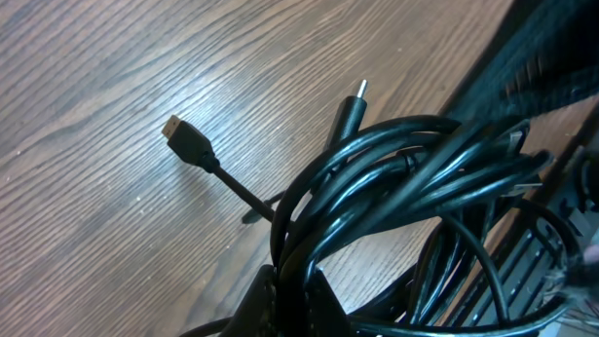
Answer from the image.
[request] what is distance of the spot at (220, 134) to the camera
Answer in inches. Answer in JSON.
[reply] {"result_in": 10.6}
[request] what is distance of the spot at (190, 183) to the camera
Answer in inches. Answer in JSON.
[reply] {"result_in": 10.2}
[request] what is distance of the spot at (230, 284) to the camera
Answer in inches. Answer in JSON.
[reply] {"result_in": 10.2}
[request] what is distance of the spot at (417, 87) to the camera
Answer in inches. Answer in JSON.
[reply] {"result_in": 13.1}
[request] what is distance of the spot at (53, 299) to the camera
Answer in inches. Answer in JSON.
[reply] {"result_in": 8.8}
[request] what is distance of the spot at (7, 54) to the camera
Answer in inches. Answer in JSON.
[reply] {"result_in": 9.1}
